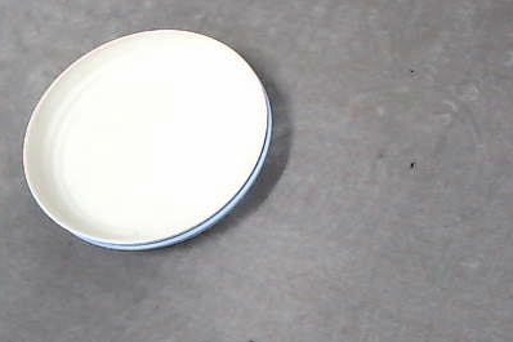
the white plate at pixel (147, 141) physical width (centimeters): 19.7
